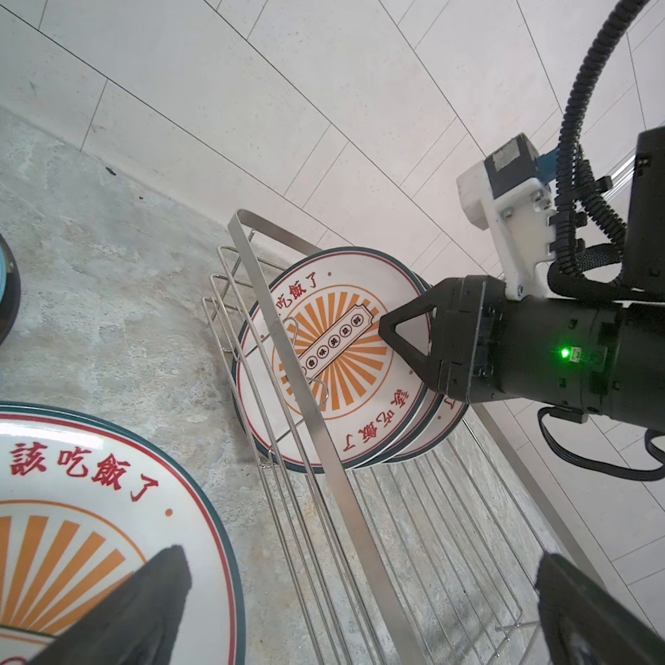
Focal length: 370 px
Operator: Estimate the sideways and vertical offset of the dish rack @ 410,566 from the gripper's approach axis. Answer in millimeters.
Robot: 51 mm right, 247 mm down
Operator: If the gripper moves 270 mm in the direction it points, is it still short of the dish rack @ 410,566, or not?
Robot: nope
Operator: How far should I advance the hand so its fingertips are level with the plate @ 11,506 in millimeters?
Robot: approx. 64 mm
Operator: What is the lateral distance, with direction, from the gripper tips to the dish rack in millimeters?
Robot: 51 mm right
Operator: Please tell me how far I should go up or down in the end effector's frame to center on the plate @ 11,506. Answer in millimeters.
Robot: 48 mm down
